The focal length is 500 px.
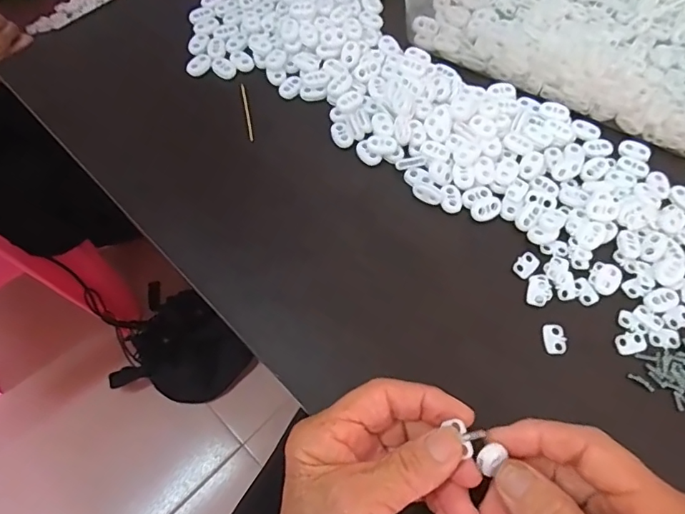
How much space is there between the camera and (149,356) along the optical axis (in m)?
1.017

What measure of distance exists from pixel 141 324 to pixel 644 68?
95.2 centimetres

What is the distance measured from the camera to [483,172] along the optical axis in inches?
14.32

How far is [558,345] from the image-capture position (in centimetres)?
31.9

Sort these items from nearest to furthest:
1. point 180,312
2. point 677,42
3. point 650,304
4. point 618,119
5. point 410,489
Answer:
point 410,489
point 650,304
point 618,119
point 677,42
point 180,312

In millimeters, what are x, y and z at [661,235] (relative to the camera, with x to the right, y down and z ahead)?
(220, -15, 348)

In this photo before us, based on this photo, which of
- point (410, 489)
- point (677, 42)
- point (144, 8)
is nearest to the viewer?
point (410, 489)

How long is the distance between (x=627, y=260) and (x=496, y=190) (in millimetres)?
99

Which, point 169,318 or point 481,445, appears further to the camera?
point 169,318

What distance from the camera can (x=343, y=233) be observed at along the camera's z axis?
1.191 feet

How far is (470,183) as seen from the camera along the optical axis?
14.33 inches

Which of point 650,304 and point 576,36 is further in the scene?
point 576,36

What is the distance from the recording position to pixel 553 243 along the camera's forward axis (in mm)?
348

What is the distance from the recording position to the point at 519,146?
37.7cm

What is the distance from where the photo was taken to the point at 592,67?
0.382 metres

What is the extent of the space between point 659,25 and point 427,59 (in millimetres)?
208

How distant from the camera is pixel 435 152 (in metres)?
0.372

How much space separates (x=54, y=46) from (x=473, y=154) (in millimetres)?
378

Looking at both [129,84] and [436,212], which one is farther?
[129,84]

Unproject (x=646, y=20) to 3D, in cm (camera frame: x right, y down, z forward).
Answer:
(26.2, -20.4, 43.5)

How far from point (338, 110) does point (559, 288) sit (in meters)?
0.207

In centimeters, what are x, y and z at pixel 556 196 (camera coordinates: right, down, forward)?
(15.4, -4.3, 36.3)

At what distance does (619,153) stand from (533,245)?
109 mm
